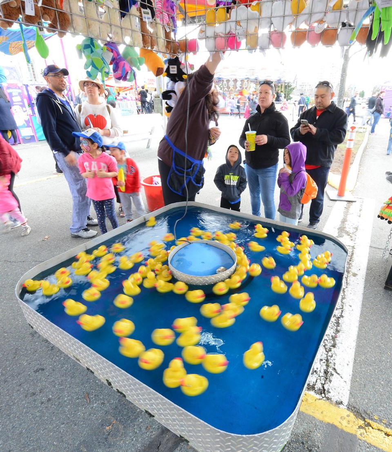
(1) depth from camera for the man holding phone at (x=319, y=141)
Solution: approximately 3.40 m
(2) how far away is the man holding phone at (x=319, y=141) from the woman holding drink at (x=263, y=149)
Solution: approximately 0.66 m
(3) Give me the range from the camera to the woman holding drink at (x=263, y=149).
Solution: approximately 3.23 m
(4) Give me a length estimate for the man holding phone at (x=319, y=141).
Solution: approximately 1.57 m
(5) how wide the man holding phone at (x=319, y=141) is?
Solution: approximately 0.53 m
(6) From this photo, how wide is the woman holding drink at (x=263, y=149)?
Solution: approximately 0.44 m
